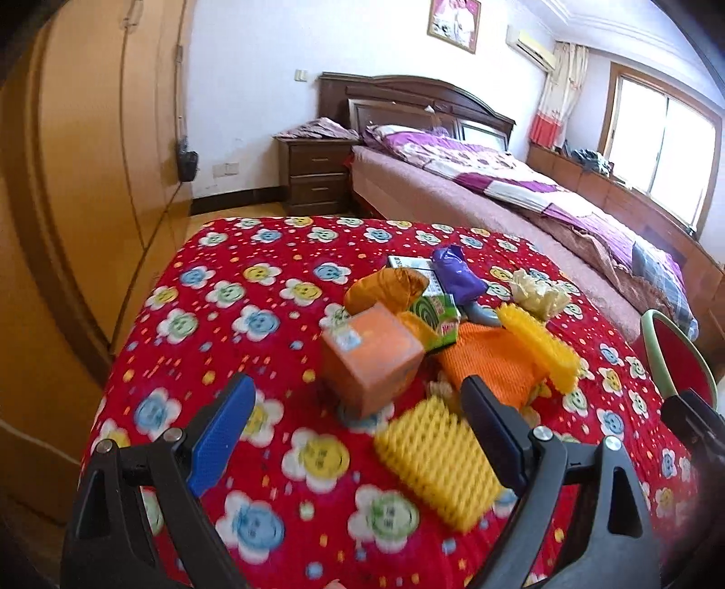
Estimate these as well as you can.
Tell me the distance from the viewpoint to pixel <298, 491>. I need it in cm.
approx. 13cm
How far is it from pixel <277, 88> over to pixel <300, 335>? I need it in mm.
approx. 1912mm
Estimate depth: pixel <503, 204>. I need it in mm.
approx. 993mm
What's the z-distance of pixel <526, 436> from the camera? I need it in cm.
approx. 6cm
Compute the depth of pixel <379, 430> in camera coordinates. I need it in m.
approx. 0.16m
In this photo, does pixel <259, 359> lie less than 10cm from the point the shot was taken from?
no
